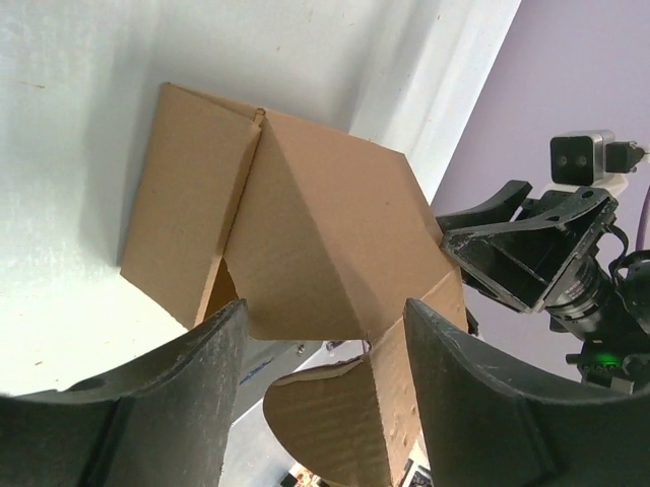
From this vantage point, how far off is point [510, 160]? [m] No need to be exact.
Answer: 0.68
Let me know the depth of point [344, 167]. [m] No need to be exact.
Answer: 0.19
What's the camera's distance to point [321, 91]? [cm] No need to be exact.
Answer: 25
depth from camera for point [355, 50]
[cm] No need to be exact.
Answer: 26
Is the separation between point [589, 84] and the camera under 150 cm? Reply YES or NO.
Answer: YES
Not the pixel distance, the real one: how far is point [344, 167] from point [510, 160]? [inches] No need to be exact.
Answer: 23
